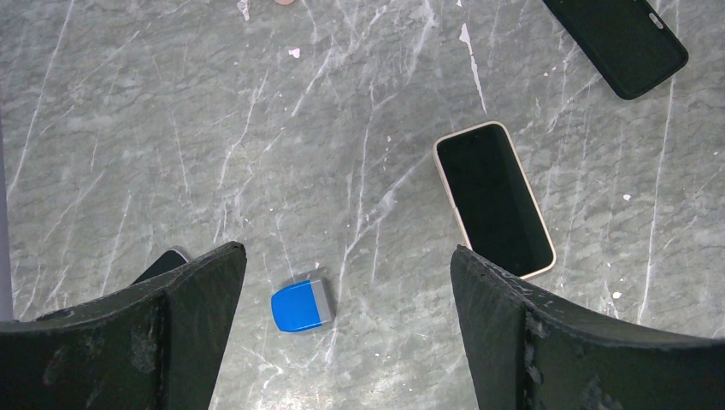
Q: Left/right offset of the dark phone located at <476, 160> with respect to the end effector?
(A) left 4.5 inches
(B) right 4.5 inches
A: (B) right 4.5 inches
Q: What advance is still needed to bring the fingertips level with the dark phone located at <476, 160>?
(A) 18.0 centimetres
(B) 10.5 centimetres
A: (A) 18.0 centimetres
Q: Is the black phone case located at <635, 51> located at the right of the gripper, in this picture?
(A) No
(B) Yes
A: (B) Yes
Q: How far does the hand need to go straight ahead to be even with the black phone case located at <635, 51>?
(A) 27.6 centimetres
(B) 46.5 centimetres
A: (A) 27.6 centimetres
